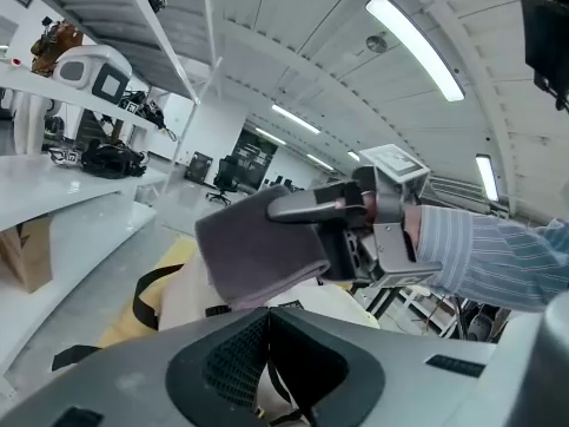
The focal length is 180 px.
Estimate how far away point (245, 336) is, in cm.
8.0
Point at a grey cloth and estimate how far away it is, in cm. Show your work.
Pixel: (255, 258)
Opposite edges: (209, 273), (306, 224)
Apparent span = √((306 − 209)² + (273 − 224)²) = 109 px
True span ≈ 12.5 cm
Depth = focal length × true span / apparent span = 180 × 12.5 / 109 = 20.6 cm
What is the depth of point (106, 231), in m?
1.103
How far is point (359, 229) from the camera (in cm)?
19.0
